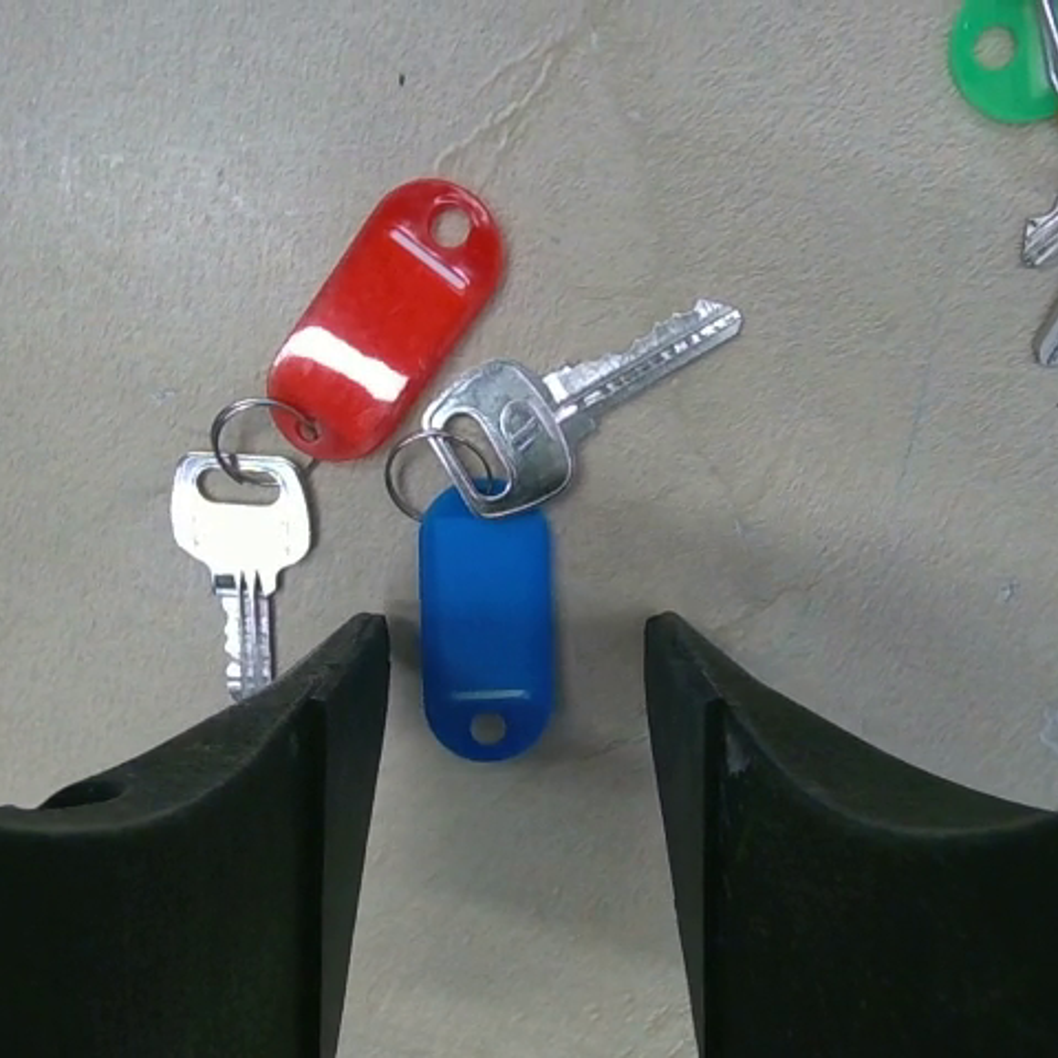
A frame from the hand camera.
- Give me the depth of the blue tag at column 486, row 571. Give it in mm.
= 145
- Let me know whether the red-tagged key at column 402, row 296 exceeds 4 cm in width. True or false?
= false
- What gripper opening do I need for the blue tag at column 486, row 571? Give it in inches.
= 0.9
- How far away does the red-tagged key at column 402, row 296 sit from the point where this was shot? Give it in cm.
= 13.5
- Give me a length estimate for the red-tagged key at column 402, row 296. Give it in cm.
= 4.9
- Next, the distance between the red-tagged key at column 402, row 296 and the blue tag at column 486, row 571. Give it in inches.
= 1.8
